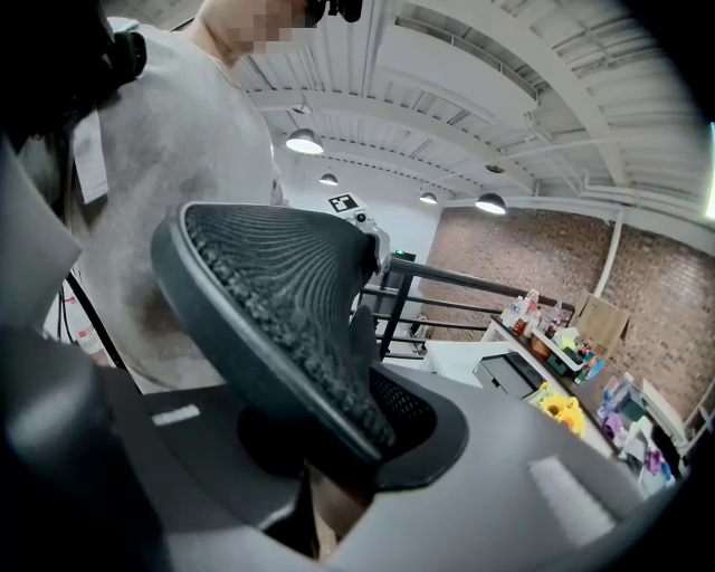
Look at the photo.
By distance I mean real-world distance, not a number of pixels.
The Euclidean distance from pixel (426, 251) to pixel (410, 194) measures 2.36 meters.
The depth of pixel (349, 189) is 5.53 meters.
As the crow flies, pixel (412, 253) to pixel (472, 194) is 3.07 meters.
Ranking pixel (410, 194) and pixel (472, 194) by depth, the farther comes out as pixel (410, 194).
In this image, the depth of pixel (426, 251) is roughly 6.63 meters.
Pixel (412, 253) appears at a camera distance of 6.64 meters.
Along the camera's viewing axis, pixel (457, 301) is 4.61 meters out.
